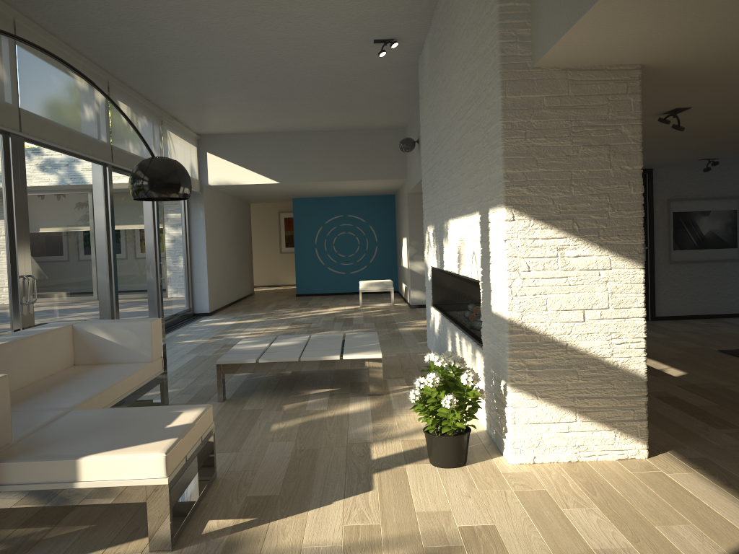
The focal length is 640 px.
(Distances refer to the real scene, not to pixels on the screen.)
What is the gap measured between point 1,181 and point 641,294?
4527mm

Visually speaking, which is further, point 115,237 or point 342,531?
point 115,237

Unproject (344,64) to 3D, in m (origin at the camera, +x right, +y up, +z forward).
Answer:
(-0.27, 2.19, 6.85)

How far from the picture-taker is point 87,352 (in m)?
4.34

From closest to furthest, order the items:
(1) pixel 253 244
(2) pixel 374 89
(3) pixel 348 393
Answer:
1. (3) pixel 348 393
2. (2) pixel 374 89
3. (1) pixel 253 244

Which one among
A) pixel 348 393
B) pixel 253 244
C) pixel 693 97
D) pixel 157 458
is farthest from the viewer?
pixel 253 244

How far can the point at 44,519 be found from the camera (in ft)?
8.98

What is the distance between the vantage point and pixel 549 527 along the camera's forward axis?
248 cm

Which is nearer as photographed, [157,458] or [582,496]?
[157,458]

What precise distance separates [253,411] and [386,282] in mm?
7102

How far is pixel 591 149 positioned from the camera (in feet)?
10.3

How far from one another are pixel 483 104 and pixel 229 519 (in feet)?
8.02

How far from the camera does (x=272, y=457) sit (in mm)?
3425

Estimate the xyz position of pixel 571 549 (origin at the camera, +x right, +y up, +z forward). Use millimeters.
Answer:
(729, -1010, 2304)

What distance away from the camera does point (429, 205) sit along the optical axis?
620 cm

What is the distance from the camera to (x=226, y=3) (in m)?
5.02

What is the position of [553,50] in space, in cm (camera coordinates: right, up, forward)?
(82, 97, 285)

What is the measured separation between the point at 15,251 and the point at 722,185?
8.01m

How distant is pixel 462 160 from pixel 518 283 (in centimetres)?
141

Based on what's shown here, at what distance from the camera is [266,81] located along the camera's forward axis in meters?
7.41

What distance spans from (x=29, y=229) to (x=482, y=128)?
3.82 m

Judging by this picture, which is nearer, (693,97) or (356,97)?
(693,97)

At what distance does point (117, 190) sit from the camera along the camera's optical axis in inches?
294
